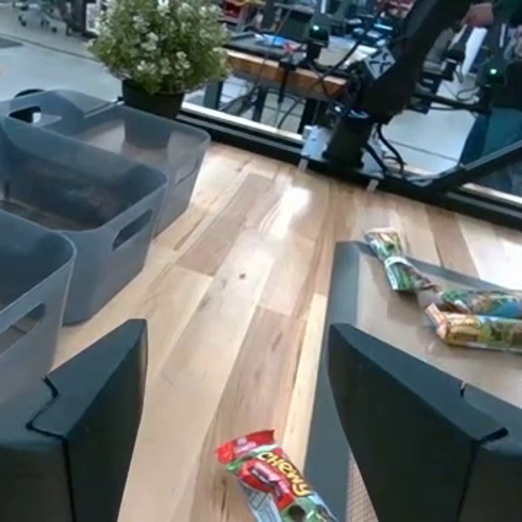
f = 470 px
Prompt: Along the gripper's pointing direction, how far is the fingertip plane from the red bar at column 274, row 476? Reply in plain English.
Response: 3.4 inches more.

Prompt: how much do i slide the jaws over and up or down so they're lined up on the red bar at column 274, row 476
Reply in plain English.
Response: It needs 0.9 inches to the right and 4.8 inches down.

